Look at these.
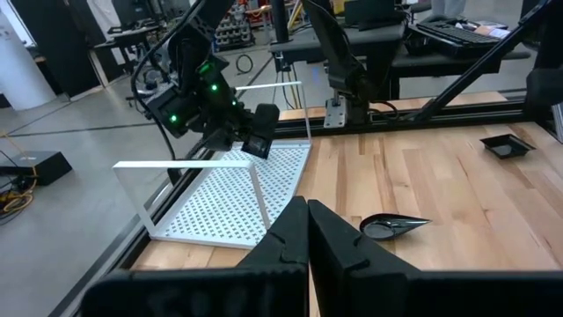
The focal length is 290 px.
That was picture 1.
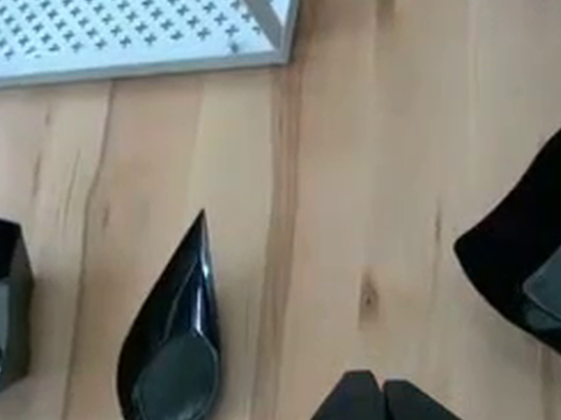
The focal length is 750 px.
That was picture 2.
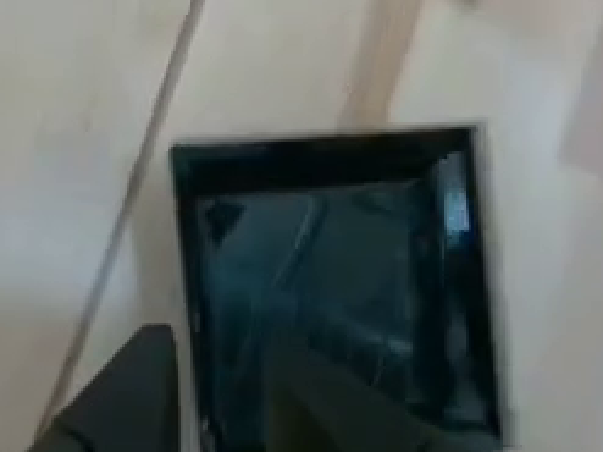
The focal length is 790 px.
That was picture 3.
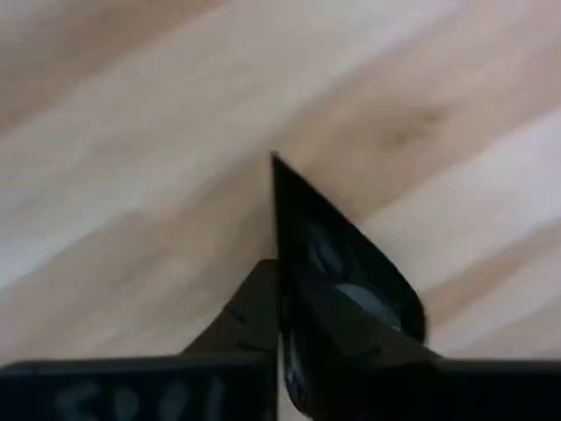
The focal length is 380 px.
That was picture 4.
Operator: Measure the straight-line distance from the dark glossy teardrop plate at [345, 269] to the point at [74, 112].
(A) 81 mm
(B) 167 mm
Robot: A
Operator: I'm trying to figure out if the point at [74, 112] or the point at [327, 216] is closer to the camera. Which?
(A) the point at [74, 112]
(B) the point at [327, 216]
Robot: A
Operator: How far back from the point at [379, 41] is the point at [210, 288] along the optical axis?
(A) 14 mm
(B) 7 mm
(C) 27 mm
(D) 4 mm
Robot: C
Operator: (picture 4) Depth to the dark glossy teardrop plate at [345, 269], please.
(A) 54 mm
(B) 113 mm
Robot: B
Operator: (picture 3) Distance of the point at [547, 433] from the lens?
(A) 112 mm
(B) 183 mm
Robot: B
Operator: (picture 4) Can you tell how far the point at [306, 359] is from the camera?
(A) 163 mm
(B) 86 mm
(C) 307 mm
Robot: B
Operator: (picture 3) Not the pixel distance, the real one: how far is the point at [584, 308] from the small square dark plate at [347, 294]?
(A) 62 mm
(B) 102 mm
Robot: A
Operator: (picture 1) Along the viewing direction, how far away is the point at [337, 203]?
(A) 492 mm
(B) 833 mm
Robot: A
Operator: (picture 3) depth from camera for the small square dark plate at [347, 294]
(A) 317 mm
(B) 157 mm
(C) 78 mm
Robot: B
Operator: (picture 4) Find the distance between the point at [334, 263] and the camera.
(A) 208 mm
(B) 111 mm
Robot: B
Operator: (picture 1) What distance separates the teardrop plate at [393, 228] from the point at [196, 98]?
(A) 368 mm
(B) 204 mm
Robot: A
